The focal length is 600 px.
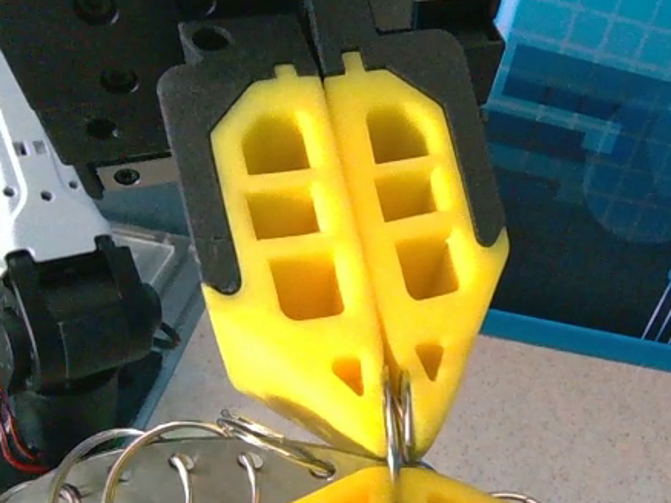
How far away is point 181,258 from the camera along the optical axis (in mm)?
679

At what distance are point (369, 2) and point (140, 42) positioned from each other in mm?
42

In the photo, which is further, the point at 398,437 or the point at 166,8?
the point at 166,8

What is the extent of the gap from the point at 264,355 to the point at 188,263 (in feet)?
1.979

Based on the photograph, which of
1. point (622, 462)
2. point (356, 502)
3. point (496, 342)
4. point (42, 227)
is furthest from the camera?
point (496, 342)

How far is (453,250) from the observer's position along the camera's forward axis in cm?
9.9

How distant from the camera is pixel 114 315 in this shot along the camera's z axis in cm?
36.4

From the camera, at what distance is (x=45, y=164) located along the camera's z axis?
36.3 centimetres

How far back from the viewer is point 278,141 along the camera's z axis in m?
0.102

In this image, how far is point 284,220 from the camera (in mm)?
99

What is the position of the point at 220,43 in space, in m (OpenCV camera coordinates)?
(-0.020, -0.037, 0.110)

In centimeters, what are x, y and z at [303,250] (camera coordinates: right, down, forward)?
(-0.5, 0.0, 9.4)

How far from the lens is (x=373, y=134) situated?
0.105 meters

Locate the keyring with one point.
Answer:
(392, 404)

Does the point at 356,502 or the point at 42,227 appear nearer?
the point at 356,502

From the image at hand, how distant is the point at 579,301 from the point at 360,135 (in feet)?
2.252

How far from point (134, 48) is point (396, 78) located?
0.159 ft

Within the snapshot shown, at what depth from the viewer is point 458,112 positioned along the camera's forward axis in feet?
0.338
